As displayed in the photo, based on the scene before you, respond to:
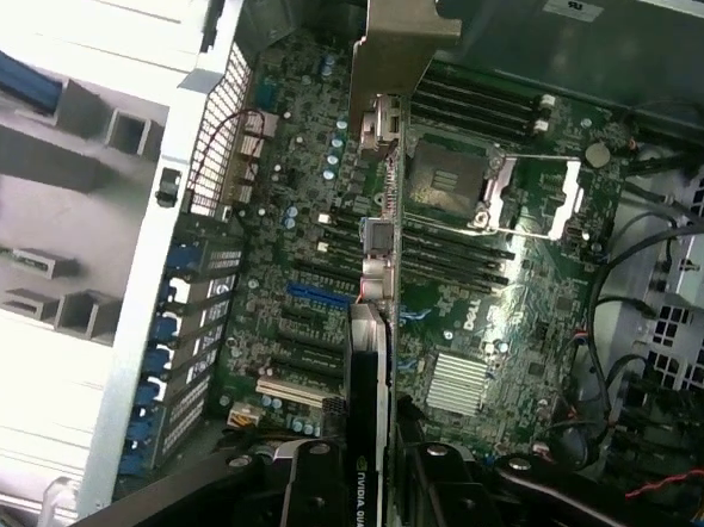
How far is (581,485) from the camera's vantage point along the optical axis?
0.09m

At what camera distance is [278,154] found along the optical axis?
38.1cm

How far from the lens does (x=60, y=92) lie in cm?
35.7

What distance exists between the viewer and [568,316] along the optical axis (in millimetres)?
384

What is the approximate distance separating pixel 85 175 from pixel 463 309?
330mm

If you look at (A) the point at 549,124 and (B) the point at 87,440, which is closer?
(A) the point at 549,124

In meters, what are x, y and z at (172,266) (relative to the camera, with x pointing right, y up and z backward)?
(-0.102, -0.002, -0.267)

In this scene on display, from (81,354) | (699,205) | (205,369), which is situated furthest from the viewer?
(81,354)

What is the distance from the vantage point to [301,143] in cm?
37.8

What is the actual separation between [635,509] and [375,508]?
2.62 inches

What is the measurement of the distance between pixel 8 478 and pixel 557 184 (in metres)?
0.54

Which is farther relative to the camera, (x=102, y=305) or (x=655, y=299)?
(x=655, y=299)

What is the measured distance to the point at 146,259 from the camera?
233mm

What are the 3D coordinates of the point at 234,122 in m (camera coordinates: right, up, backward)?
(-0.084, 0.101, -0.336)

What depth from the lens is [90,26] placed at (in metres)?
0.40

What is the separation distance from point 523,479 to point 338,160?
1.031 ft

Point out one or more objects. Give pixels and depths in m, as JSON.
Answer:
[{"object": "gpu", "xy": [369, 348], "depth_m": 0.135}, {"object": "motherboard", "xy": [468, 289], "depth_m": 0.383}]

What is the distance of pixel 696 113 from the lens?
35.5 centimetres
